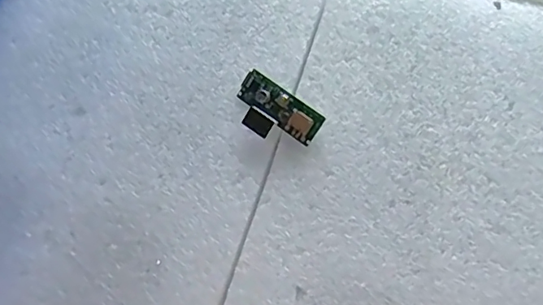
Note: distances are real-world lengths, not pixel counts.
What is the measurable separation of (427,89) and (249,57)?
0.256 feet

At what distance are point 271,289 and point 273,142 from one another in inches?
2.33

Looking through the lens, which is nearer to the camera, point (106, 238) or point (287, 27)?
point (106, 238)

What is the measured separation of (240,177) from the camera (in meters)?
0.20

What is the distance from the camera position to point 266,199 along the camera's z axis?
0.657ft

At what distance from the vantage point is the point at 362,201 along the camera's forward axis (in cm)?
19.9

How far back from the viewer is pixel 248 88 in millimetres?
212

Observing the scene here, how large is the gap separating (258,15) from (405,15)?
2.61 inches

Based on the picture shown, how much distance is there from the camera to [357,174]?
0.20m

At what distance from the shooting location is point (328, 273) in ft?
0.62

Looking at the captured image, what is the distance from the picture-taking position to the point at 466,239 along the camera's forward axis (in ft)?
0.64

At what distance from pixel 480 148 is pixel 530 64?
47mm

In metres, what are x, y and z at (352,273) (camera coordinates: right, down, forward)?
(0.031, 0.046, 0.190)

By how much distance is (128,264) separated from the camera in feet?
0.64

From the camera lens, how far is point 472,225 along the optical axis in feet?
0.64

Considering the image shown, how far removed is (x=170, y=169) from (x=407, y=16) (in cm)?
12.5

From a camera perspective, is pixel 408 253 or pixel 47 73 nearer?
pixel 408 253

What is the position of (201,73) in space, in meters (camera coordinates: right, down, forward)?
(-0.031, -0.035, 0.221)

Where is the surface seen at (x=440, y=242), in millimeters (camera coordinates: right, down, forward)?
(65, 35, 194)

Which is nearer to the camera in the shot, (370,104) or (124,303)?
(124,303)

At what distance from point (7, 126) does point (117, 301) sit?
9.1 cm
